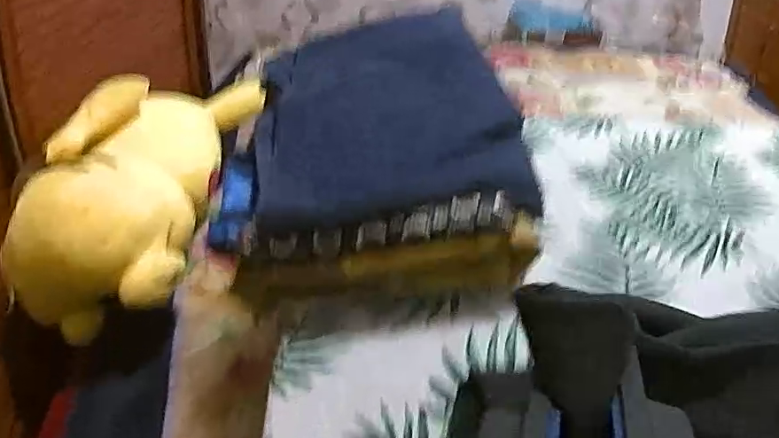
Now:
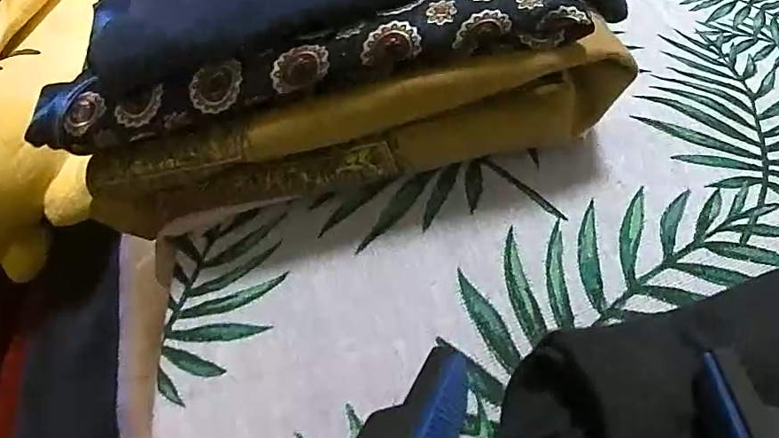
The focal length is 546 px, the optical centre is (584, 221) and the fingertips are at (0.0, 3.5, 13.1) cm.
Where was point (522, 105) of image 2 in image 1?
[481, 265]
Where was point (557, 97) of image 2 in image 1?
[499, 262]
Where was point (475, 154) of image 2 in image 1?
[455, 287]
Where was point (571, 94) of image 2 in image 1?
[506, 260]
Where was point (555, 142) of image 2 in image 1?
[498, 283]
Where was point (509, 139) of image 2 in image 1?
[473, 280]
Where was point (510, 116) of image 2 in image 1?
[474, 269]
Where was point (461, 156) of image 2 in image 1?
[447, 287]
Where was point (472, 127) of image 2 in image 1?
[454, 273]
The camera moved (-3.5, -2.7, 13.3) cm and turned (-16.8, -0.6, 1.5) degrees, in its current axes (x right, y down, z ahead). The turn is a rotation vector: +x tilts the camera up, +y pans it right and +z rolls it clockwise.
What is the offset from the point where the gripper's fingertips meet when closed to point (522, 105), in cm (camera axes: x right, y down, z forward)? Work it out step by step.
In image 1: (481, 265)
Lens distortion: small
Without the rotation = (481, 265) rotated by (16.8, 0.6, -1.5) degrees = (484, 106)
Parallax in x = 484 - 522 = -38 px
Pixels from centre = 484 - 584 = -100 px
Depth = (focal length * move right - pixels from centre * move ahead) / parallax = (546 * (-3.5) - (-100) * 13.3) / (-38) = (-1911 - (-1330)) / (-38) = -581 / (-38) = 15.3 cm
Right of the camera = (x - centre x) * depth / focal length = (522 - 584) * 15.3 / 546 = -1.7 cm
Down from the camera = (y - centre y) * depth / focal length = (105 - 221) * 15.3 / 546 = -3.3 cm
Offset = (right, down, depth) - fingertips = (-1.7, -3.3, 15.3) - (0.0, 3.5, 13.1) = (-1.7, -6.8, 2.2) cm
Would closing now pinch that exact spot? no
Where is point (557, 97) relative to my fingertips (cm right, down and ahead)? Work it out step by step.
In image 1: (499, 262)
Lens distortion: small
Without the rotation = (499, 262) rotated by (16.8, 0.6, -1.5) degrees = (502, 102)
Parallax in x = 502 - 557 = -55 px
Pixels from centre = 502 - 584 = -82 px
Depth = (focal length * move right - pixels from centre * move ahead) / parallax = (546 * (-3.5) - (-82) * 13.3) / (-55) = (-1911 - (-1090.6)) / (-55) = -820.4 / (-55) = 14.9 cm
Right of the camera = (x - centre x) * depth / focal length = (557 - 584) * 14.9 / 546 = -0.7 cm
Down from the camera = (y - centre y) * depth / focal length = (97 - 221) * 14.9 / 546 = -3.4 cm
Offset = (right, down, depth) - fingertips = (-0.7, -3.4, 14.9) - (0.0, 3.5, 13.1) = (-0.7, -6.9, 1.8) cm
Would closing now pinch that exact spot? no
